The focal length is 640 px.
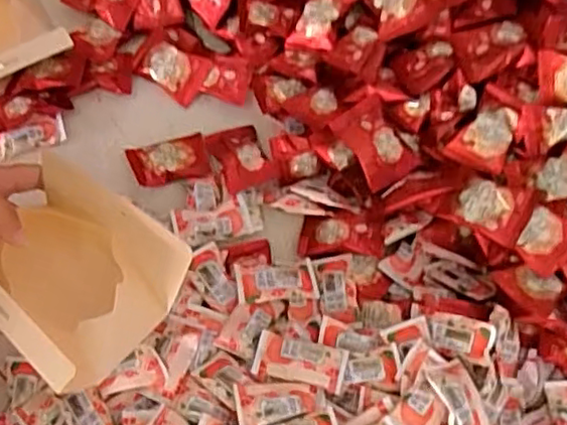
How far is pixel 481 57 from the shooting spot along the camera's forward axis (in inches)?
23.98

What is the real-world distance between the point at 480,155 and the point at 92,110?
0.38 meters

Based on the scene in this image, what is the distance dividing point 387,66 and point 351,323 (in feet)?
0.83

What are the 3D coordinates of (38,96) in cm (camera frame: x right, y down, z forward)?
(-24.3, -11.6, 62.6)

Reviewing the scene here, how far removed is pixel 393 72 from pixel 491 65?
3.42 inches

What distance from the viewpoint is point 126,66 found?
2.175ft

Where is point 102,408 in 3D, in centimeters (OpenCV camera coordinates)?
(-15.4, 16.7, 52.0)

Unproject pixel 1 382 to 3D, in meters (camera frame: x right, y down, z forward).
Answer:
(-0.253, 0.152, 0.542)

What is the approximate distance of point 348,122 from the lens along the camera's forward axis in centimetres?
61.5

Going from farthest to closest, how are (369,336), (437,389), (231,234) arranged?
(231,234) → (369,336) → (437,389)

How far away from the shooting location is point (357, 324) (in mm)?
565

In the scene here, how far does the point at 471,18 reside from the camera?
24.57 inches

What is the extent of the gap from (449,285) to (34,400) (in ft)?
1.26

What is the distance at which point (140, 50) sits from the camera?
66.8cm

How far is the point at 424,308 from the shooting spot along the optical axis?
1.846 feet

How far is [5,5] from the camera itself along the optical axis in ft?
2.10

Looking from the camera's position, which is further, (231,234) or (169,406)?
(231,234)

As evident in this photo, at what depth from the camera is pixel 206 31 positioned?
2.259ft

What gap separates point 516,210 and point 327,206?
162 millimetres

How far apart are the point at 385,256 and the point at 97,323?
31.2cm

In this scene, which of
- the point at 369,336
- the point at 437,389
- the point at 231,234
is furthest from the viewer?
the point at 231,234
